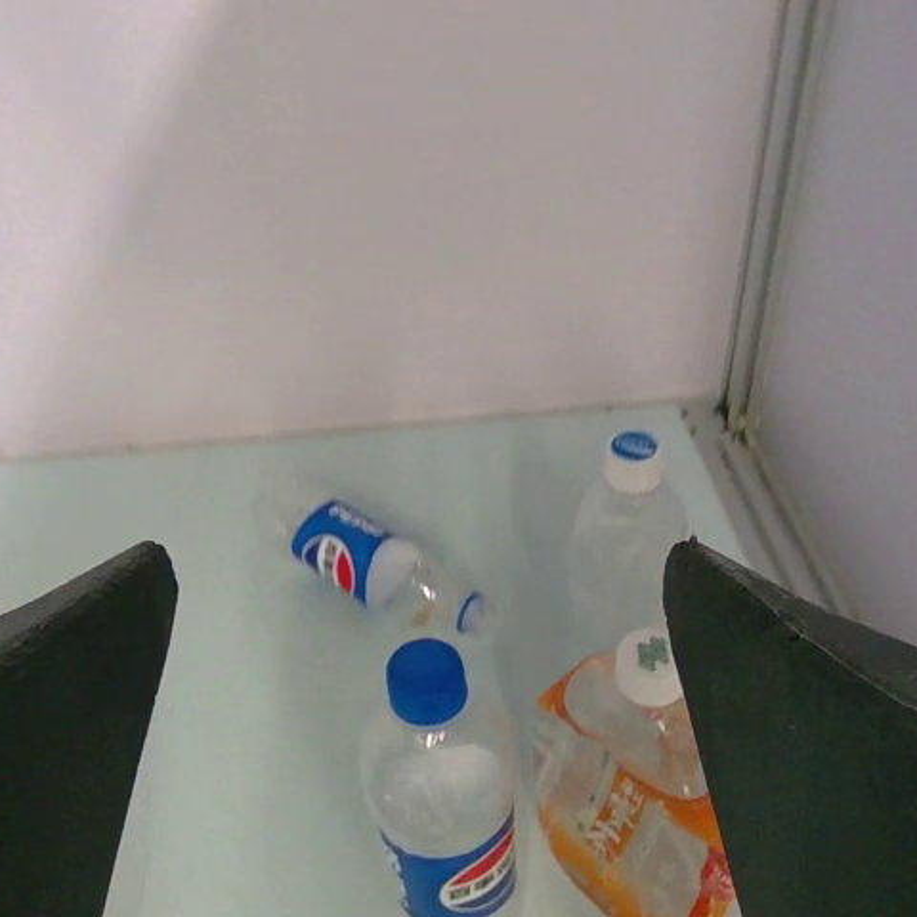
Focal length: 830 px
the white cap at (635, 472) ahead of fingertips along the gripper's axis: 18.9 cm.
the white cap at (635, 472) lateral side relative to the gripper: Right.
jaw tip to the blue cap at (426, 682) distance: 17.4 cm.
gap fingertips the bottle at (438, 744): 19.5 cm.
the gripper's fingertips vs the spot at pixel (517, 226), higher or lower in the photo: Lower.
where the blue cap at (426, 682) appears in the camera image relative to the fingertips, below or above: Below.
